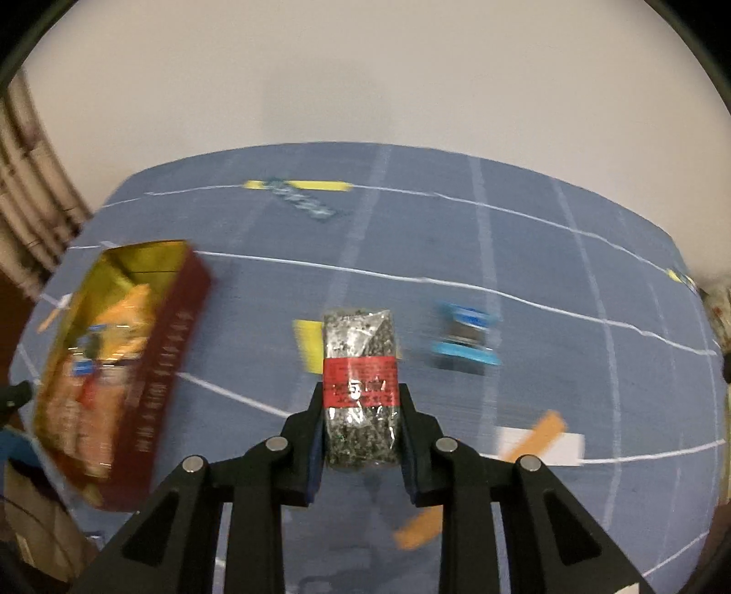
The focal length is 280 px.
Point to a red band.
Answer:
[360,366]

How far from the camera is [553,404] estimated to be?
0.158 metres

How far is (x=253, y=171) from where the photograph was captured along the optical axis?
1.121 ft

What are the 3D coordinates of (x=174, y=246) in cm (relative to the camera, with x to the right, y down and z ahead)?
(-16.0, -5.9, 19.9)

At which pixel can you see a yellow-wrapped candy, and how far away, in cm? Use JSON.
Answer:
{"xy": [129, 324], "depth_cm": 19.6}

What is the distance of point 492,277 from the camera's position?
0.217 m

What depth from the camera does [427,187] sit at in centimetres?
28.6

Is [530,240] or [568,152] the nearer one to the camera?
[530,240]

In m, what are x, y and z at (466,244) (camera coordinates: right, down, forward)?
(0.097, -0.065, 0.238)

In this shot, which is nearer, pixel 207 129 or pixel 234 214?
pixel 234 214

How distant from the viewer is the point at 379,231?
0.828ft

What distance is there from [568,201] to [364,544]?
0.419 metres

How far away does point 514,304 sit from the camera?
0.662ft

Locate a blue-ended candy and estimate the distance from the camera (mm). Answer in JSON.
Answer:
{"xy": [466, 338], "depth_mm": 185}

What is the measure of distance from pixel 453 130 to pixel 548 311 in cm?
27.0

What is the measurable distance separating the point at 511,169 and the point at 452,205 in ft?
0.473

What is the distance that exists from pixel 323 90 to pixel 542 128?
0.996 ft

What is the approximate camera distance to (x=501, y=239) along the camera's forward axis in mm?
239

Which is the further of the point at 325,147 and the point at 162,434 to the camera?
the point at 325,147

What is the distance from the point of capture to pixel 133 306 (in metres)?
0.206
